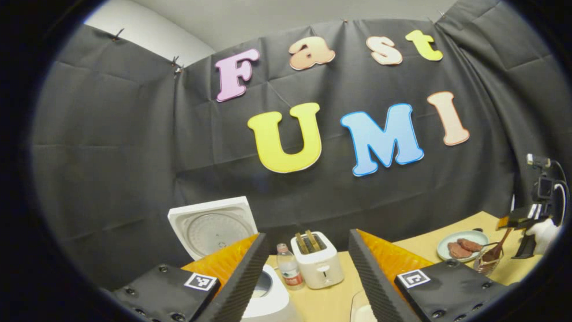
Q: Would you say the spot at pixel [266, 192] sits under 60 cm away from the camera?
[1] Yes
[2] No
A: [2]
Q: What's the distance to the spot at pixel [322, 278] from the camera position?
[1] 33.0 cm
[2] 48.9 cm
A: [2]
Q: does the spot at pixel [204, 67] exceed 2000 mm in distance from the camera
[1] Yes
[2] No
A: [2]
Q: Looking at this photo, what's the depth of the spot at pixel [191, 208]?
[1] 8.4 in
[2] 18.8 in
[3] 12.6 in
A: [2]
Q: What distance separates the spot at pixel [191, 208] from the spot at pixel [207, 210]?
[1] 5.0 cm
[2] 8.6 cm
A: [1]
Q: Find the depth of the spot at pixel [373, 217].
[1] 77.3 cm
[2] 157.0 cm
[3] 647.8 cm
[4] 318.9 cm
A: [1]
